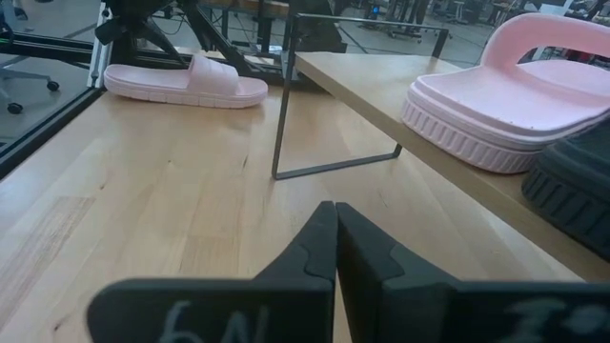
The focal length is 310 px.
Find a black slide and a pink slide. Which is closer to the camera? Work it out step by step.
Black slide: pixel (566, 184), depth ≈ 10.4 cm
Pink slide: pixel (208, 86), depth ≈ 46.1 cm
Comparison: 10.4 < 46.1
Answer: black slide
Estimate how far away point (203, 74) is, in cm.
46.0
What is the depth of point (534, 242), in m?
0.133
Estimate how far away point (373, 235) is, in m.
0.080
